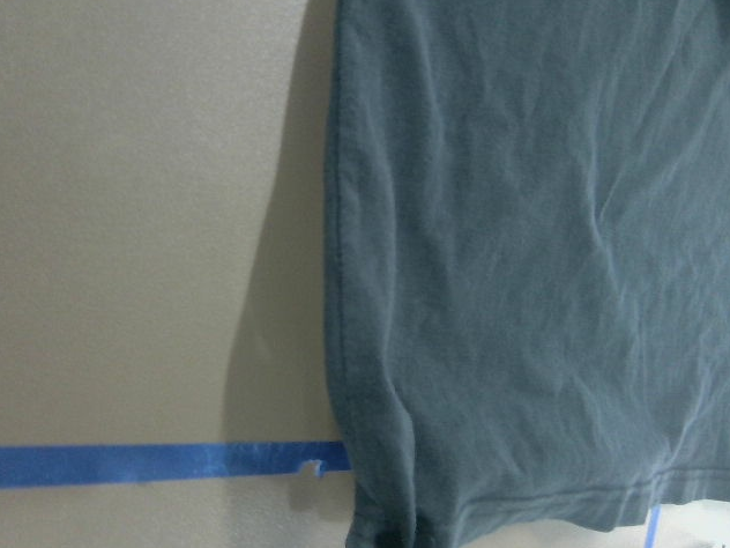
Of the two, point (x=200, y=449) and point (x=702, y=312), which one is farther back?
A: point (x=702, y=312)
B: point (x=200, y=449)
A
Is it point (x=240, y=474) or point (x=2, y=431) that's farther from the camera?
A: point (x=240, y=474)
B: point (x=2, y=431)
A
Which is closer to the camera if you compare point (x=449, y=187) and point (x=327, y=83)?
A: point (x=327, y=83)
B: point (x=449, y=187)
A
